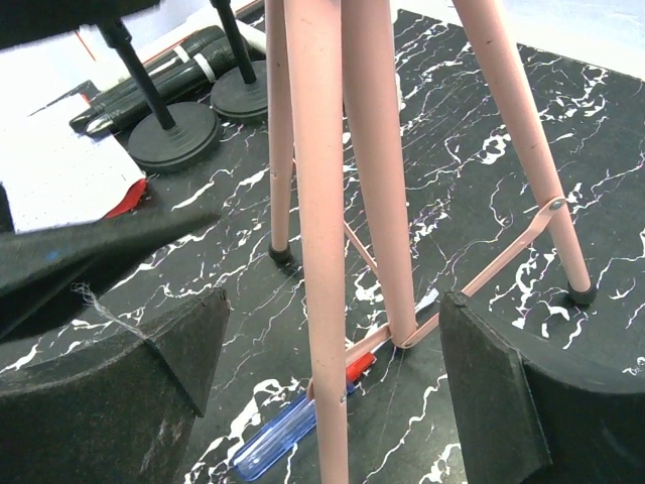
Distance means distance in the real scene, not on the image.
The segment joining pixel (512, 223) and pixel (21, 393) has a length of 38 cm.
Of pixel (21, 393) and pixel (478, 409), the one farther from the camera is pixel (478, 409).
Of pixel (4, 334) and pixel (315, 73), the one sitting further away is pixel (4, 334).
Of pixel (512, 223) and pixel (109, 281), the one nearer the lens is pixel (109, 281).
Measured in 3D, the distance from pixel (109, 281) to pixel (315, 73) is 11 cm.
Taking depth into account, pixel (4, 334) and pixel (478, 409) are 14 cm apart.
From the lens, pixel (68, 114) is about 62 cm away.
